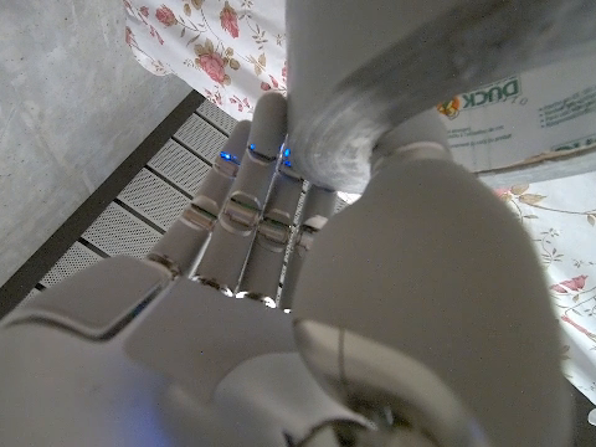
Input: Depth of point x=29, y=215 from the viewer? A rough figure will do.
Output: about 0.67 m
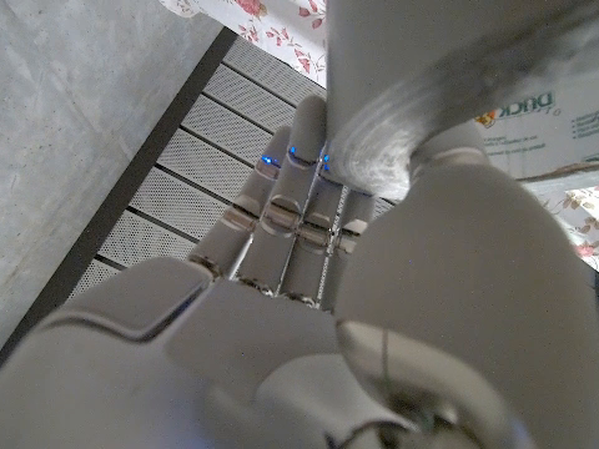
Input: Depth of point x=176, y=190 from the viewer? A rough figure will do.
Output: about 1.01 m
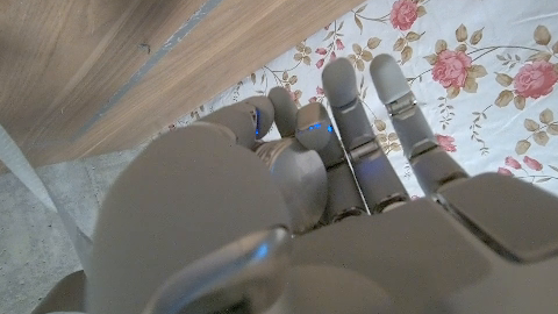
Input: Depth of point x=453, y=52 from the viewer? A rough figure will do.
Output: about 0.39 m
